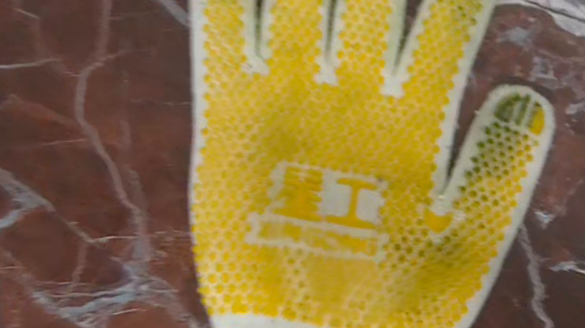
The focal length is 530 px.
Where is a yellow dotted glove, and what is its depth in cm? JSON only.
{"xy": [347, 238], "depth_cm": 19.9}
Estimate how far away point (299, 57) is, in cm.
20.9
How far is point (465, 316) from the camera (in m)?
0.201
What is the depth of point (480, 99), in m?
0.225
